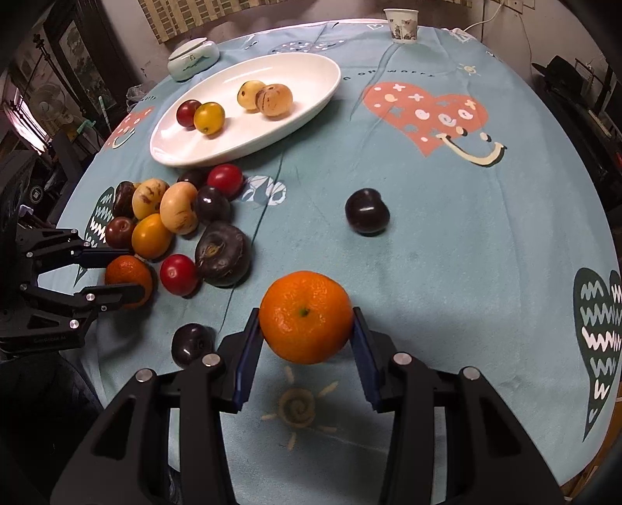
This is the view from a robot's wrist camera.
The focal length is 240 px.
Moving the orange fruit seen at (305, 311) toward the white plate seen at (311, 77): up or down, as seen in the picture? Answer in JSON.
Answer: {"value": "up"}
is the orange fruit seen at (305, 311) less than 2cm across
Answer in JSON.
Answer: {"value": false}
Is the white plate seen at (311, 77) a place that the orange fruit seen at (305, 311) reaches by moving closer to the camera or farther from the camera? Answer in JSON.
Answer: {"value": "farther"}
